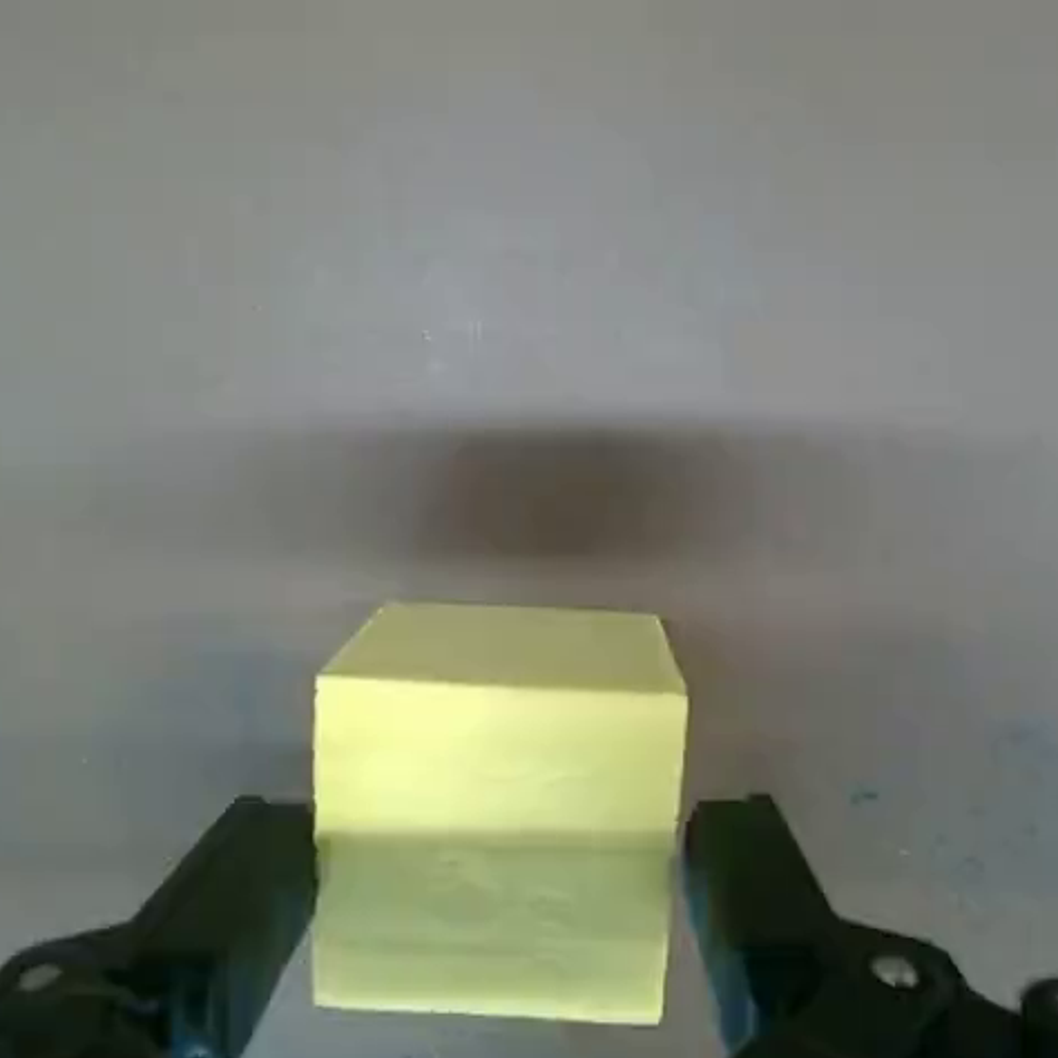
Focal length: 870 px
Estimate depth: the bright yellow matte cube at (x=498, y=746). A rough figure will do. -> Approx. 0.14 m
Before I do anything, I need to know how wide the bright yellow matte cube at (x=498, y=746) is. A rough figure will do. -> Approx. 0.06 m
